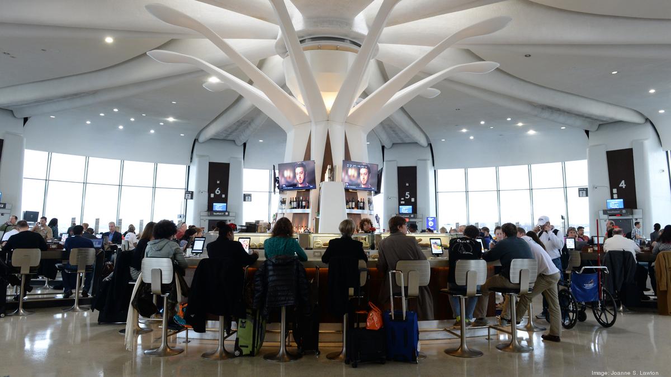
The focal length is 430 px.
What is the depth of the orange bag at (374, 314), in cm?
461.7
